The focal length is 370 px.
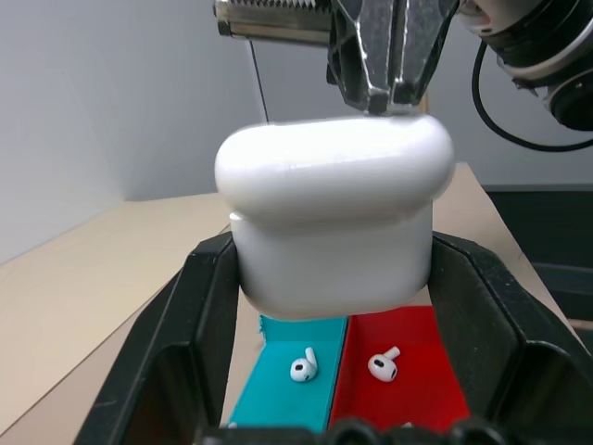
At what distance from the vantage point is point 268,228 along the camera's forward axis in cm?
8.2

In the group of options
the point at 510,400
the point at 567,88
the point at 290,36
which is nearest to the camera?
the point at 510,400

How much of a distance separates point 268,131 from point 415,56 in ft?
0.102

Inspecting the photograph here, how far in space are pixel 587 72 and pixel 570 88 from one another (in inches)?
0.48

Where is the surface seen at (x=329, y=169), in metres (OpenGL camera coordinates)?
(0.006, 0.011, -0.071)

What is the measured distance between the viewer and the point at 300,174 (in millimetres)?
70

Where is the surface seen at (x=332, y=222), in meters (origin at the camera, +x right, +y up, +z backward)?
(0.008, 0.000, -0.081)

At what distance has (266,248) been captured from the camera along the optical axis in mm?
85

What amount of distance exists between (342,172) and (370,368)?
0.220 m

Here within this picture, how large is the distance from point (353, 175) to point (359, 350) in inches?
9.26

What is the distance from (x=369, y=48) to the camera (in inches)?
2.70

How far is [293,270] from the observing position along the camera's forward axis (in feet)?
0.285

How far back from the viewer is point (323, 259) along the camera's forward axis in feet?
0.282

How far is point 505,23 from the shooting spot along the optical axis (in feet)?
0.697

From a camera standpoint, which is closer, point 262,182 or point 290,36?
point 262,182

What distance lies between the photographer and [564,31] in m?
0.210

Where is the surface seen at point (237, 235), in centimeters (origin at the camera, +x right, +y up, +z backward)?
(-1.4, -0.3, -8.6)

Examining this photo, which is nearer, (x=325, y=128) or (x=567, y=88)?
(x=325, y=128)

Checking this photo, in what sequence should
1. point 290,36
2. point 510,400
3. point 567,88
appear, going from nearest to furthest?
point 510,400 < point 290,36 < point 567,88

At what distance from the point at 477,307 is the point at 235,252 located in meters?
0.054

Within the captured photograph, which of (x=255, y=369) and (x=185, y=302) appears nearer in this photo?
(x=185, y=302)

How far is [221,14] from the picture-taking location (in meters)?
0.129
